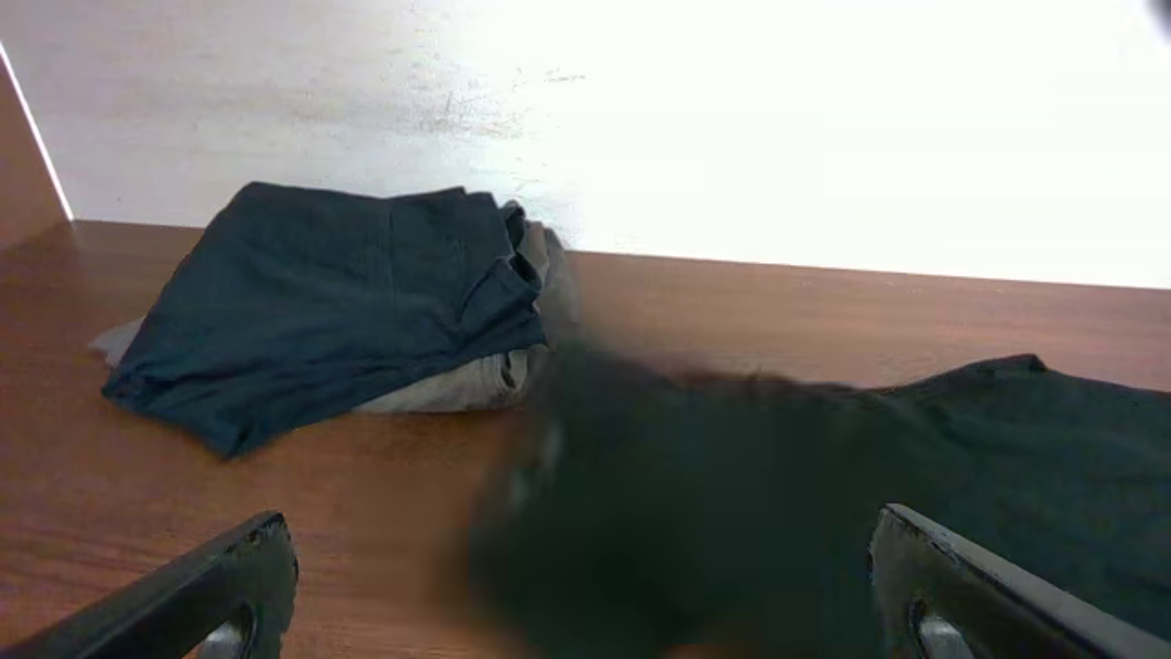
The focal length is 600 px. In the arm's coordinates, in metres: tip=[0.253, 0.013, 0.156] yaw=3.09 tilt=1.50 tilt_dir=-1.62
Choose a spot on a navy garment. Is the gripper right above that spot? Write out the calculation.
Navy garment: at (339, 293)
Spot straight below the gripper: below the picture
Error right in the picture: about -0.161 m
Error up in the picture: about 0.292 m
Picture right, in the arm's axes = (cos(yaw), sin(yaw)) = (cos(3.09), sin(3.09)) = (-0.999, 0.052)
Picture up, in the arm's axes = (-sin(yaw), cos(yaw)) = (-0.052, -0.999)
Move = error right * picture right + error up * picture up = -0.161 * (-0.999, 0.052) + 0.292 * (-0.052, -0.999) = (0.146, -0.300) m
New position = tip + move = (0.253, 0.013) + (0.146, -0.300) = (0.399, -0.287) m
Distance to move = sqrt(0.146^2 + (-0.300)^2) = 0.334 m
Lined up (within 0.02 m)? 0.334 >= 0.02, so no
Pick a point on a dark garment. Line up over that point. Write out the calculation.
Dark garment: at (677, 529)
Spot straight below the gripper: below the picture
Error right in the picture: about 0.058 m
Error up in the picture: about 0.151 m
Picture right, in the arm's axes = (cos(yaw), sin(yaw)) = (cos(3.09), sin(3.09)) = (-0.999, 0.052)
Picture up, in the arm's axes = (-sin(yaw), cos(yaw)) = (-0.052, -0.999)
Move = error right * picture right + error up * picture up = 0.058 * (-0.999, 0.052) + 0.151 * (-0.052, -0.999) = (-0.066, -0.148) m
New position = tip + move = (0.253, 0.013) + (-0.066, -0.148) = (0.187, -0.135) m
Distance to move = sqrt((-0.066)^2 + (-0.148)^2) = 0.162 m
Lined up already (within 0.02 m)? 0.162 >= 0.02, so no
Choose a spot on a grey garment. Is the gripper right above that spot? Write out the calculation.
Grey garment: at (482, 385)
Spot straight below the gripper: below the picture
Error right in the picture: about -0.056 m
Error up in the picture: about 0.237 m
Picture right, in the arm's axes = (cos(yaw), sin(yaw)) = (cos(3.09), sin(3.09)) = (-0.999, 0.052)
Picture up, in the arm's axes = (-sin(yaw), cos(yaw)) = (-0.052, -0.999)
Move = error right * picture right + error up * picture up = -0.056 * (-0.999, 0.052) + 0.237 * (-0.052, -0.999) = (0.044, -0.240) m
New position = tip + move = (0.253, 0.013) + (0.044, -0.240) = (0.297, -0.227) m
Distance to move = sqrt(0.044^2 + (-0.240)^2) = 0.244 m
Lined up (within 0.02 m)? 0.244 >= 0.02, so no
